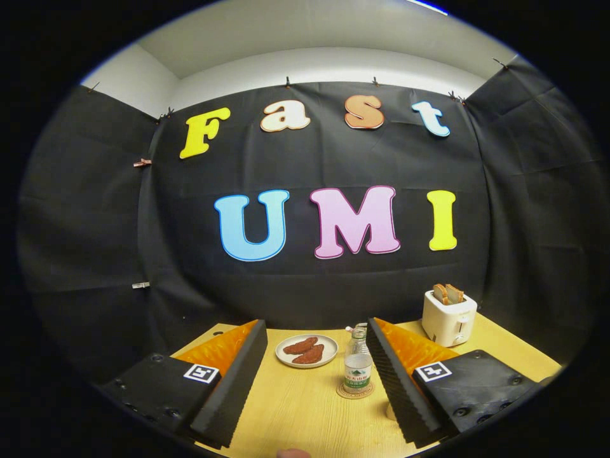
Give me the depth of the white toaster @ (448, 318). No need to be exact.
About 0.43 meters.
the white plate @ (307, 350) further from lens than the round cork coaster @ (354, 390)
(Y/N)
Y
What depth would a depth sensor at the camera report for the surface at (401, 175)? No need to be exact.
I'd estimate 0.81 meters.
Less than 1.3 meters between the lens and the surface at (417, 202)? (Y/N)
Y
Using depth, how far is the white plate @ (307, 350) from the round cork coaster @ (354, 390)? No need to be exact.
It's about 0.26 meters.
Depth reading at the surface at (490, 221)? No need to be exact.
0.79 meters from the camera.
How far from the camera would you say the surface at (495, 273) is? No need to be exact.
Maybe 0.72 meters.
